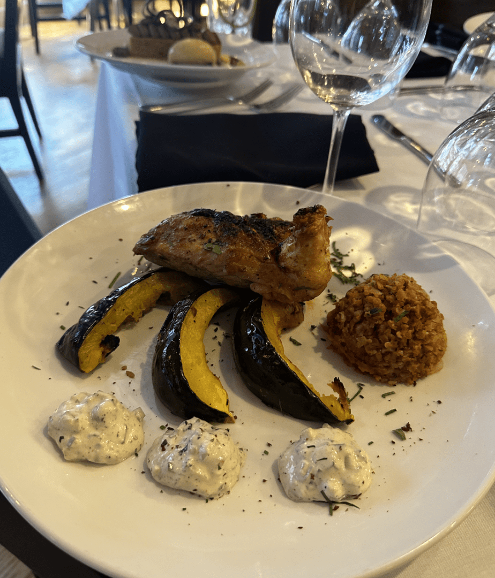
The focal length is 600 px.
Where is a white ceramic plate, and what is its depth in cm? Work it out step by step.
Location: (179, 71)
Endpoints: (75, 45), (273, 60)
Span in pixels = √((273 - 75)² + (60 - 45)²) = 199 px
Physical span ≈ 21.7 cm
Distance from the camera = focal length · physical span / span in pixels = 600 · 21.7 / 199 = 65.4 cm
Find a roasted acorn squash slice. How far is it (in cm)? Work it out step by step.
Location: (118, 311)
Endpoints: (62, 355), (184, 273)
Span in pixels = √((184 - 62)² + (355 - 273)²) = 147 px
Physical span ≈ 9.9 cm
Distance from the camera = focal length · physical span / span in pixels = 600 · 9.9 / 147 = 40.4 cm
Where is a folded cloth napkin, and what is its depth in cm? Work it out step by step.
Location: (245, 149)
Endpoints: (137, 149), (370, 149)
Span in pixels = 370 - 137 = 233 px
Physical span ≈ 21.1 cm
Distance from the camera = focal length · physical span / span in pixels = 600 · 21.1 / 233 = 54.3 cm
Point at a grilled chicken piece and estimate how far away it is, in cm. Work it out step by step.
Location: (247, 250)
Endpoints: (141, 239), (328, 258)
Span in pixels = √((328 - 141)² + (258 - 239)²) = 188 px
Physical span ≈ 13.1 cm
Distance from the camera = focal length · physical span / span in pixels = 600 · 13.1 / 188 = 41.8 cm
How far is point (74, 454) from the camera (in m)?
0.351
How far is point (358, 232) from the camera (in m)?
0.482
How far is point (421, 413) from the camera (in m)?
0.376
